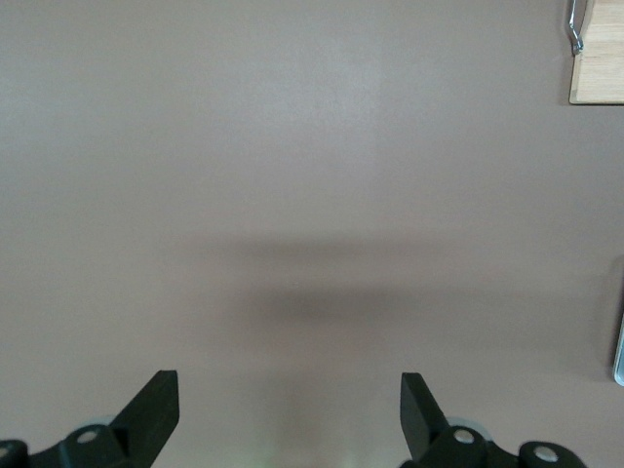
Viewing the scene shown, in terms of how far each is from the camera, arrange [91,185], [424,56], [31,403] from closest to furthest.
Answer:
[424,56], [91,185], [31,403]

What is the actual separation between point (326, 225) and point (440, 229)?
164 mm

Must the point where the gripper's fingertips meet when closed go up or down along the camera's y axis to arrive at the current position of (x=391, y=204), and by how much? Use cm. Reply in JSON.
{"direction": "up", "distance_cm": 11.1}

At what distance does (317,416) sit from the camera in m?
0.611

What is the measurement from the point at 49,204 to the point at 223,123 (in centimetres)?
29.2

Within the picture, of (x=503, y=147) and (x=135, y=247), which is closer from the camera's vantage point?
(x=503, y=147)

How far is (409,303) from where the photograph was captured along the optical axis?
0.565 meters

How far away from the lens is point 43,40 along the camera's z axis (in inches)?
20.15

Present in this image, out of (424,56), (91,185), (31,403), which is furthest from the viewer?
(31,403)

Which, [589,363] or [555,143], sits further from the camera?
[589,363]

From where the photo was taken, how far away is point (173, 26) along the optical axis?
50.1 cm

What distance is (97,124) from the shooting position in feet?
1.744

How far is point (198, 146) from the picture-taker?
0.532m

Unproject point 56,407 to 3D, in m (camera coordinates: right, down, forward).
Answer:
(-0.434, 0.283, 0.628)

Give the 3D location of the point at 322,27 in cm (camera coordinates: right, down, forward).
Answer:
(0.9, -27.7, 49.4)

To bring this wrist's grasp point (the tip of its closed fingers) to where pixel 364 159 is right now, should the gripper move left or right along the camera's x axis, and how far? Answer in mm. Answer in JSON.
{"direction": "right", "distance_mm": 79}

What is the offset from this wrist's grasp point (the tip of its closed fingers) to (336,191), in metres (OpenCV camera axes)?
(0.041, -0.128, 0.372)

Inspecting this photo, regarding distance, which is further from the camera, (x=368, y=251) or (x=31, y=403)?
(x=31, y=403)

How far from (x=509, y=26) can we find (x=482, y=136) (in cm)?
13.9

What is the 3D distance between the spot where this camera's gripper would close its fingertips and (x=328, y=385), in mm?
468

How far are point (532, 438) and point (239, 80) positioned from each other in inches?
27.85

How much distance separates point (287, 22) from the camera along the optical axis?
494 millimetres

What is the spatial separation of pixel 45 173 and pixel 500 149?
65.2 cm

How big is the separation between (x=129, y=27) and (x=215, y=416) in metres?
0.595

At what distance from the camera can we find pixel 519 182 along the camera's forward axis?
52.4cm

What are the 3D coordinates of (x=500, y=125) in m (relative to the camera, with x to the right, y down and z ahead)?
(0.252, -0.154, 0.509)

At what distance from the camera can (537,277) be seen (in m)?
0.549
